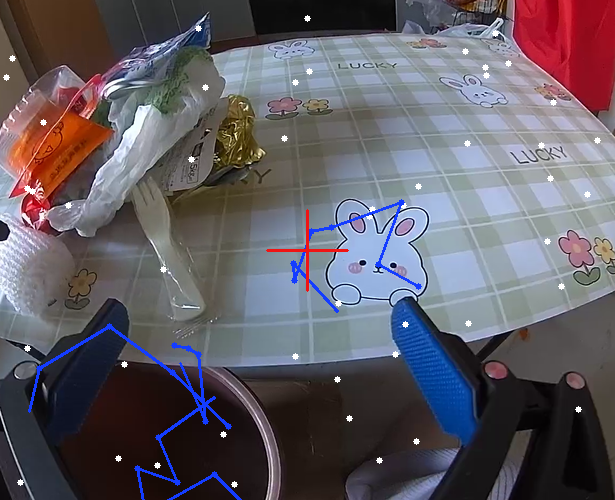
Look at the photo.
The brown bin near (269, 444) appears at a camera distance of 25.2 centimetres.
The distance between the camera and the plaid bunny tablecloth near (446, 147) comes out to 30.1 centimetres.
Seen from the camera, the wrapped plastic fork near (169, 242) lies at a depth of 21.7 centimetres.
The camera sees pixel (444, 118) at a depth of 33.4 centimetres.
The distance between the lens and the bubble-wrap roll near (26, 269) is 19.0 centimetres.
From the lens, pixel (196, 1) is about 151.5 centimetres away.
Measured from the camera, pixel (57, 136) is 19.2 centimetres away.
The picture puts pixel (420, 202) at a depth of 26.0 centimetres.
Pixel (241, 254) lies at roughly 24.1 centimetres from the camera.
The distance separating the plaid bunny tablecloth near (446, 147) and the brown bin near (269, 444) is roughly 32.6 centimetres.
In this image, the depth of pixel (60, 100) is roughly 20.1 centimetres.
